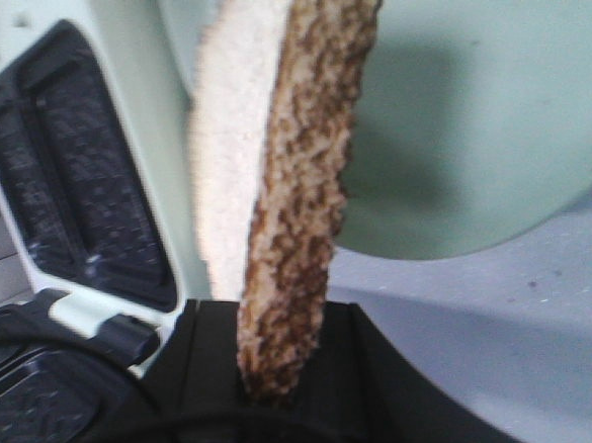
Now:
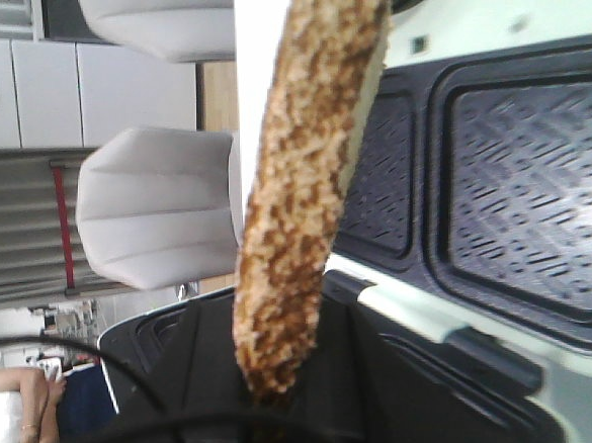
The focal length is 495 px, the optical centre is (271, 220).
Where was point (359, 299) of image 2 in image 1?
[48, 313]
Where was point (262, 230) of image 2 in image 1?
moved
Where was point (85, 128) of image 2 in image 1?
out of view
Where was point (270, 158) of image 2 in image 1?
moved
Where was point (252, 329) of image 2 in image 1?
moved
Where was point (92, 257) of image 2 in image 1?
out of view
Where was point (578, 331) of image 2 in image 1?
[163, 293]
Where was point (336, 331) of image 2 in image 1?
on the gripper
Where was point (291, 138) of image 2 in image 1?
moved
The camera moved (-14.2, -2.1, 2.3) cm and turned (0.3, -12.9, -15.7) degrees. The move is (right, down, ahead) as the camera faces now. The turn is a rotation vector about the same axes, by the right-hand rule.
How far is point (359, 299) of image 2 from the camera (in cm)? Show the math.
In image 1: (48, 313)
Lens distortion: small
Corrected for the turn = (48, 313) rotated by (-0.3, 12.9, 15.7) degrees = (155, 264)
Disparity in x = 155 - 359 = -204 px
Pixels from centre = 155 - 271 = -116 px
Depth = (focal length * move right - pixels from centre * move ahead) / disparity = (495 * (-14.2) - (-116) * 2.3) / (-204) = (-7029 - (-266.8)) / (-204) = -6762.2 / (-204) = 33.1 cm
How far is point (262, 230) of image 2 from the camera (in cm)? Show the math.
In image 1: it moved, so can't triangulate
Depth by eye ~ 8.3 cm
